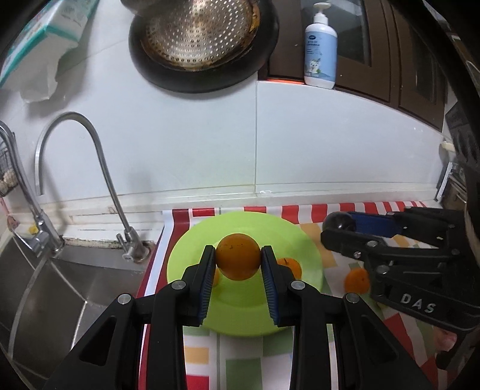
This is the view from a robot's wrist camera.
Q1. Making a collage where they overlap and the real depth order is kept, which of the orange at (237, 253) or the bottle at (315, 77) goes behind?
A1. The bottle

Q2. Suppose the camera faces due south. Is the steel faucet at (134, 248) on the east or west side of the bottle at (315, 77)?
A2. East

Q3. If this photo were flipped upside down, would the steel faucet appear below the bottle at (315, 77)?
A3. No

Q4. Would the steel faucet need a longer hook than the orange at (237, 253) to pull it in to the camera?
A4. Yes

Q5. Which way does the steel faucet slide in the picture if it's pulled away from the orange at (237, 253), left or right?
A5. Left

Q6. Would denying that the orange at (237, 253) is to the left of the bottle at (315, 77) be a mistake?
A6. Yes

